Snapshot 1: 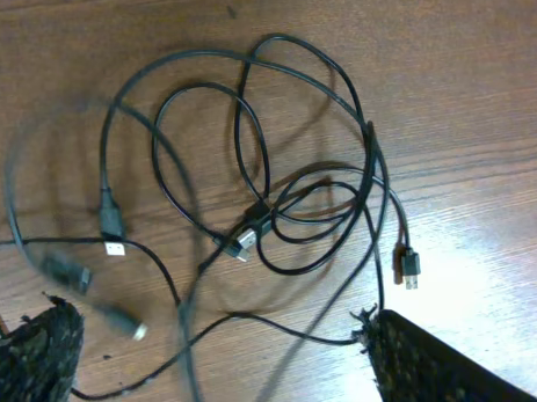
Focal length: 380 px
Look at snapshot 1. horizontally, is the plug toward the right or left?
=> Right
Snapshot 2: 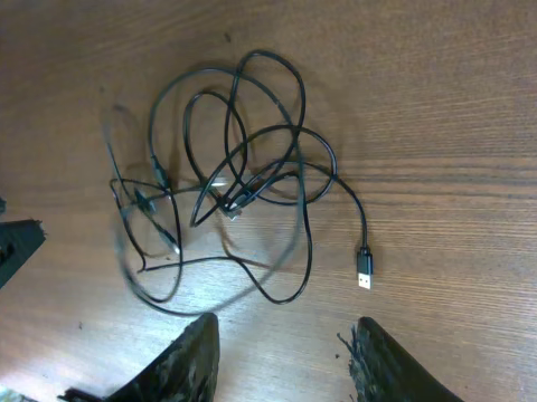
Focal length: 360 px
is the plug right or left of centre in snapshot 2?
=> Right
